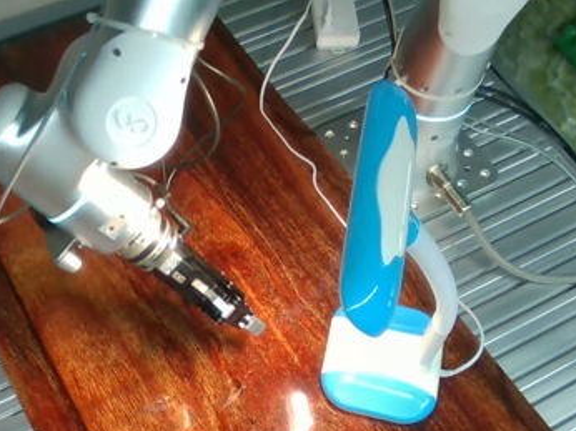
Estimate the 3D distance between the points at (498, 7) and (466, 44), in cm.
6.0
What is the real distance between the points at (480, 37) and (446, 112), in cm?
13.5
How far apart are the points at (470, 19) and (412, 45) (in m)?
0.108
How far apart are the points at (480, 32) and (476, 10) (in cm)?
4.2
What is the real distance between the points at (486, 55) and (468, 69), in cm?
2.7
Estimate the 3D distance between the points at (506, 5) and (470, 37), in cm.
5.4
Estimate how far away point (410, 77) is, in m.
1.035
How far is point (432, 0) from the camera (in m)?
0.929
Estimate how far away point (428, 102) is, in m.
1.048
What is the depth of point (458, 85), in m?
1.017
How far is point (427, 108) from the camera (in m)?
1.059
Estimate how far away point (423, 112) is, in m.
1.066
